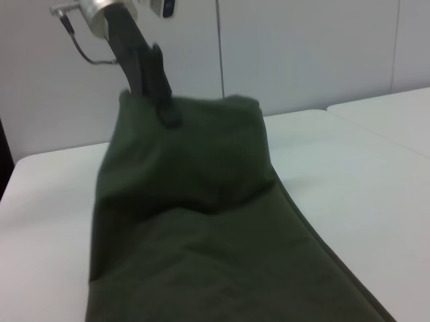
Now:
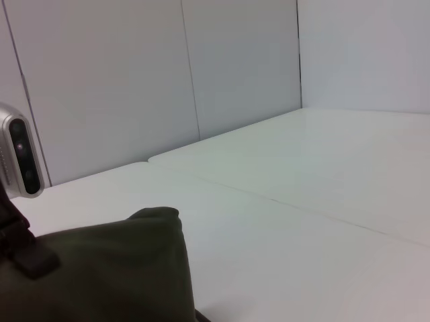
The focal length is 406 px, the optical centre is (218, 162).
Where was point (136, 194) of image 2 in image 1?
[313, 147]
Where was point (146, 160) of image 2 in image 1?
[325, 108]
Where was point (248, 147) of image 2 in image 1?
out of view
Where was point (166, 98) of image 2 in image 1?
[361, 38]
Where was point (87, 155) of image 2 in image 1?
[264, 95]
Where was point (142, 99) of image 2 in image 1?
[333, 38]
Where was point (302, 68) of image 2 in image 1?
out of view
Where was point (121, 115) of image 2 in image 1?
[306, 55]
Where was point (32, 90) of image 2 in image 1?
[223, 20]
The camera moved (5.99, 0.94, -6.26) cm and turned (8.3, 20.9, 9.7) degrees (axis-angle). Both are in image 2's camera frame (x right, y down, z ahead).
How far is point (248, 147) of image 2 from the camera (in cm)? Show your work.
Match in image 1: out of view, so can't triangulate
Depth ≈ 95.2 cm
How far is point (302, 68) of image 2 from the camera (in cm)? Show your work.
Match in image 1: out of view, so can't triangulate
Depth ≈ 125.4 cm
